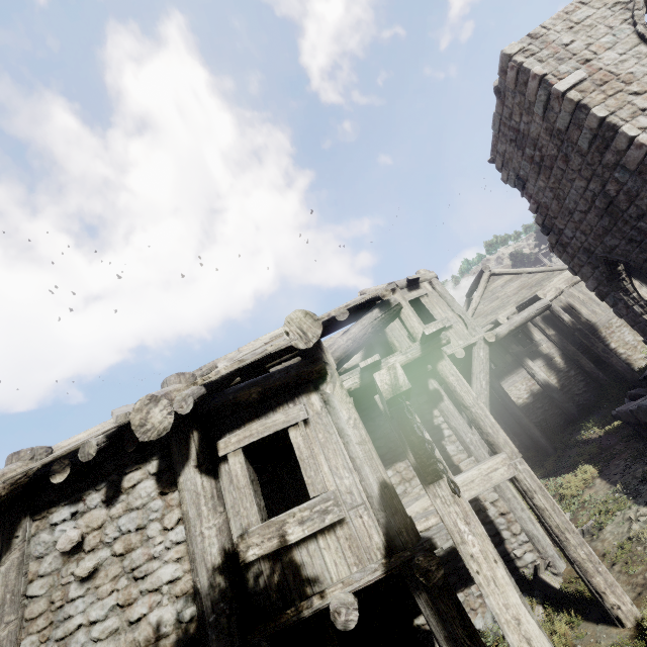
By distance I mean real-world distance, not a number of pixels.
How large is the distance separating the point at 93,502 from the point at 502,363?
1756 centimetres

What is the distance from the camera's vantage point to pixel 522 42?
9188mm

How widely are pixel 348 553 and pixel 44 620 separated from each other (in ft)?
12.3

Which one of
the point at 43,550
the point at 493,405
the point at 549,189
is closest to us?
the point at 43,550

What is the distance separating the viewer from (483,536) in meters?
2.71

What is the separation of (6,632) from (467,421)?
10198 mm

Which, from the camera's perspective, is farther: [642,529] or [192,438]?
[642,529]

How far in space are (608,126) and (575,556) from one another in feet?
30.5

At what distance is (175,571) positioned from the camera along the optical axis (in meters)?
3.92

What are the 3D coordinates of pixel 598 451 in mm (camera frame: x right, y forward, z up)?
(9141, 10734, -4243)

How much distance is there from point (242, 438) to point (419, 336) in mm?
4689

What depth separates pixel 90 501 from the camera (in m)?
4.48

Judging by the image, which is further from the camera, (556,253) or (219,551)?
(556,253)

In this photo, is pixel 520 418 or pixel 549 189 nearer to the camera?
pixel 549 189

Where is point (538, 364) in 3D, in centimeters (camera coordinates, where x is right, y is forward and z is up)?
(1091, 1642, -208)

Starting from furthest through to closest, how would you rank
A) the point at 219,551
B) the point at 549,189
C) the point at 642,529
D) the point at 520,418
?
the point at 520,418, the point at 549,189, the point at 642,529, the point at 219,551

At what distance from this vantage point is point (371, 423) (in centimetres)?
895

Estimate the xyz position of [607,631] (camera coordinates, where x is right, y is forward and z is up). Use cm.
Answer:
(445, 508, -483)

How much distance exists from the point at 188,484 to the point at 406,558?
2811 mm

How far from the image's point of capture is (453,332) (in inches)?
391

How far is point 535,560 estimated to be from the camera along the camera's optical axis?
7.17 metres

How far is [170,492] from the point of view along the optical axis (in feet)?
14.3

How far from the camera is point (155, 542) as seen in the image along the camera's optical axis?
411 cm
